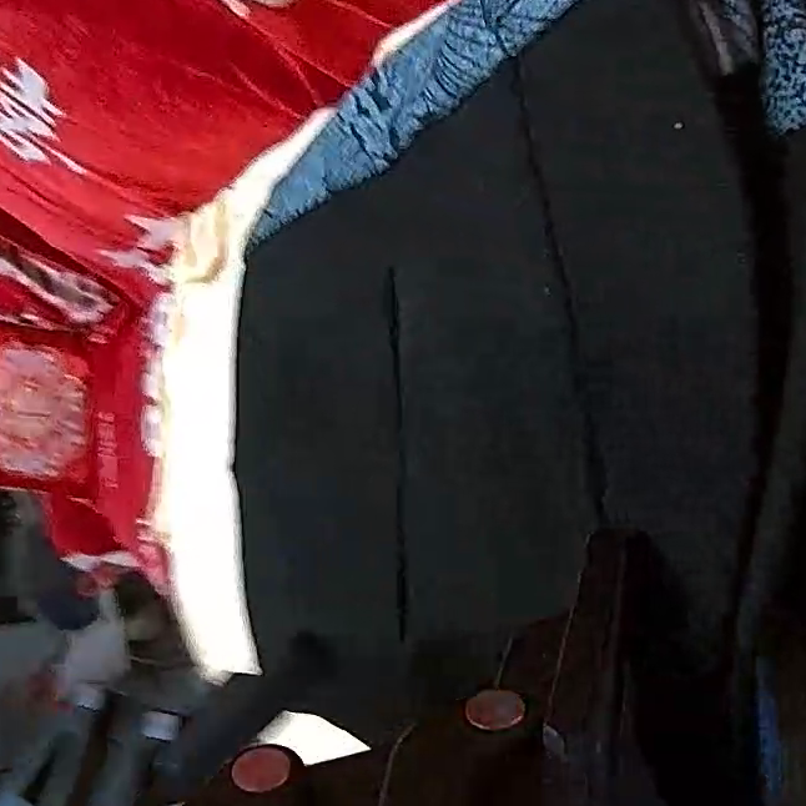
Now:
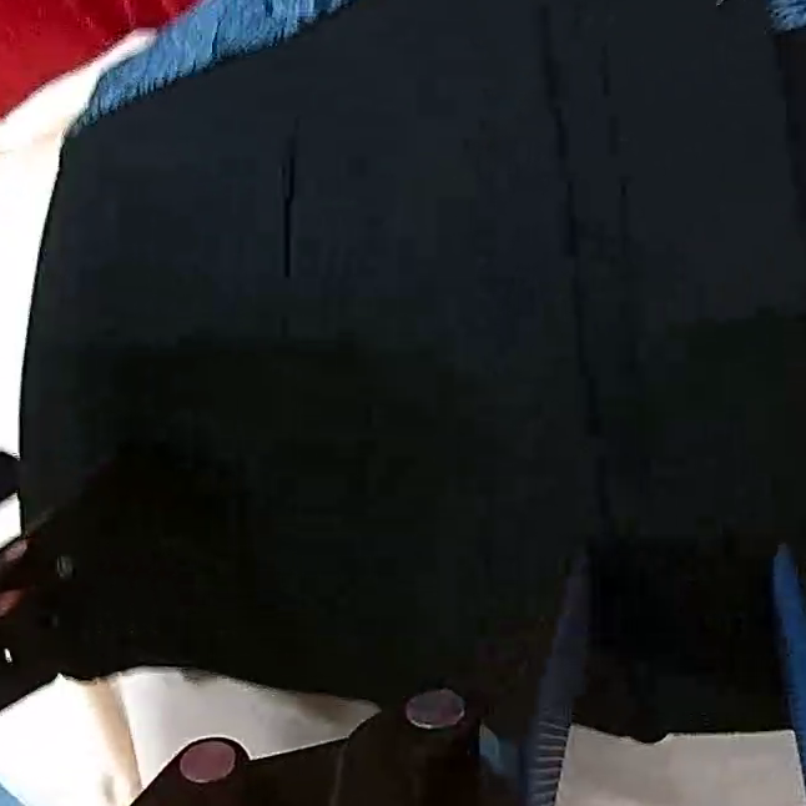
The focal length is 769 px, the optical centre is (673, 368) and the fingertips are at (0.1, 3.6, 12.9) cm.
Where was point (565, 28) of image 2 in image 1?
[551, 163]
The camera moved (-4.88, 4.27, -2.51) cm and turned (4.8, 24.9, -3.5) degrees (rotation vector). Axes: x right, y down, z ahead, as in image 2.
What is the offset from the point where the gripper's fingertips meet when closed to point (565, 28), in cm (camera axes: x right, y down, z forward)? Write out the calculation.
In image 1: (551, 163)
Lens distortion: noticeable, but triangulation still works here
With the camera's turn undone = (551, 163) rotated by (-4.8, -24.9, 3.5) degrees = (178, 181)
Parallax in x = 178 - 565 = -387 px
Pixels from centre = 178 - 673 = -495 px
Depth = (focal length × move right - pixels from centre × move ahead) / parallax = (769 × (-4.88) - (-495) × (-2.51)) / (-387) = (-3752.72 - 1242.45) / (-387) = -4995.17 / (-387) = 12.9 cm
Right of the camera ≈ -2.0 cm
Down from the camera ≈ -6.2 cm
Offset = (right, down, depth) - fingertips = (-2.0, -6.2, 12.9) - (0.1, 3.6, 12.9) = (-2.1, -9.8, 0.0) cm
Between the fingers? no
